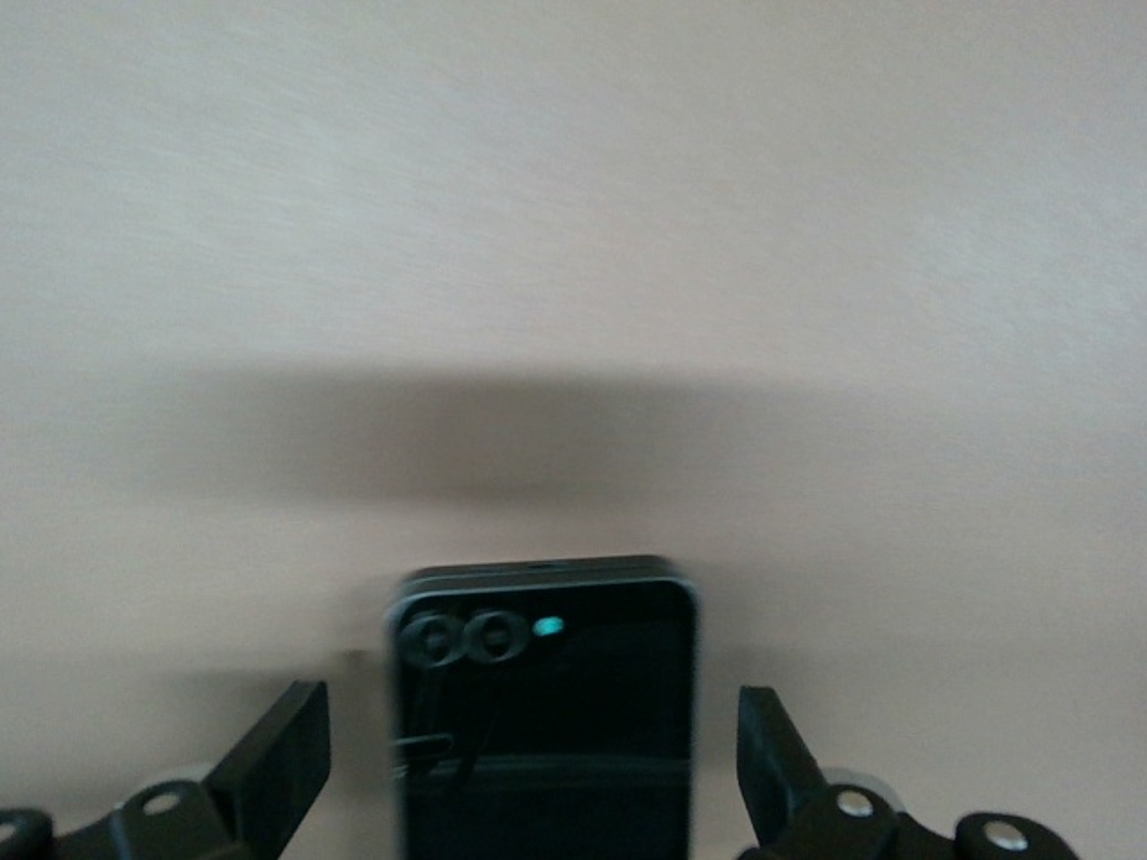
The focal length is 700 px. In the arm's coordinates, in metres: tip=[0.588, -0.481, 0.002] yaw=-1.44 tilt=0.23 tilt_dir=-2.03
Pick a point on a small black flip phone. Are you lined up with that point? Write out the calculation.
Small black flip phone: pixel (542, 726)
Going straight down, the gripper lands at: (535, 700)
Offset right in the image: about 0.000 m
Offset up in the image: about 0.004 m
Image right, in the arm's axes = (cos(yaw), sin(yaw)) = (cos(-1.44), sin(-1.44)) = (0.130, -0.991)
Image up, in the arm's axes = (-sin(yaw), cos(yaw)) = (0.991, 0.130)
Move = offset right * image right + offset up * image up = 0.000 * (0.130, -0.991) + 0.004 * (0.991, 0.130) = (0.004, 0.001) m
Goal = tip + move = (0.588, -0.481) + (0.004, 0.001) = (0.592, -0.480) m
Distance to move = sqrt(0.004^2 + 0.001^2) = 0.004 m
Lined up (within 0.02 m)? 0.004 < 0.02, so yes
